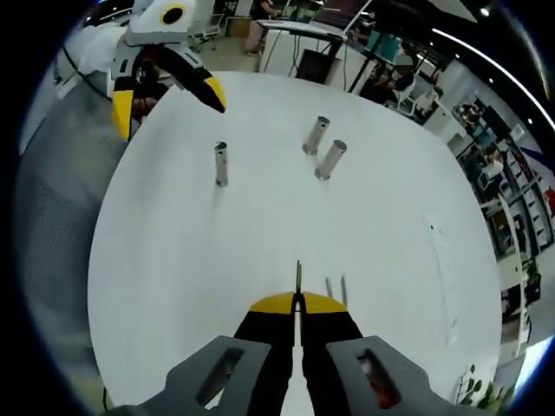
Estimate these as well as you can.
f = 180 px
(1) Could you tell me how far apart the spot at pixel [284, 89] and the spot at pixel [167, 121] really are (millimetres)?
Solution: 289 millimeters
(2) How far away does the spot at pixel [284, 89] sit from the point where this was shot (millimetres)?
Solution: 390 millimeters
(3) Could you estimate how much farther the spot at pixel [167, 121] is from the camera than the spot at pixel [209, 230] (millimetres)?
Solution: 61 millimeters
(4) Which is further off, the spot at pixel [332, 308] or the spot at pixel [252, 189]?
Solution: the spot at pixel [252, 189]
